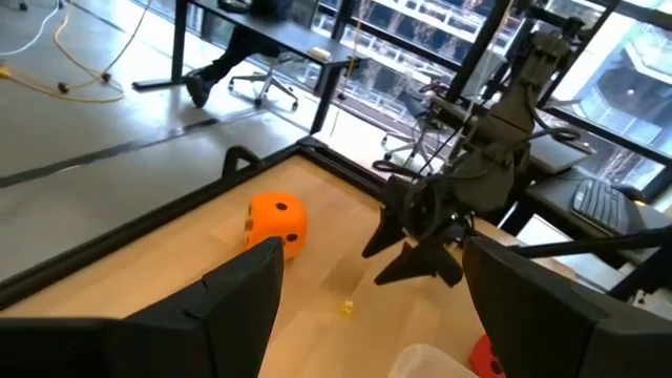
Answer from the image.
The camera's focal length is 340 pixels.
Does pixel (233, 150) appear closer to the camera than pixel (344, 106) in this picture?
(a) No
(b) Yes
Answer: b
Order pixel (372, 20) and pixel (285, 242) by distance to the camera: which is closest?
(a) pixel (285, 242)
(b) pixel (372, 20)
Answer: a
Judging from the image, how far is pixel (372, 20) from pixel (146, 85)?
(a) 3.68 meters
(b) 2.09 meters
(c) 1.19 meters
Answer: b
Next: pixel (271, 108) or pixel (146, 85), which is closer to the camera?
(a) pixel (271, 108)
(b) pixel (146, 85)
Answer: b
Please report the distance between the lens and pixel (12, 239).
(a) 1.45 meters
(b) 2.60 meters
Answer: a
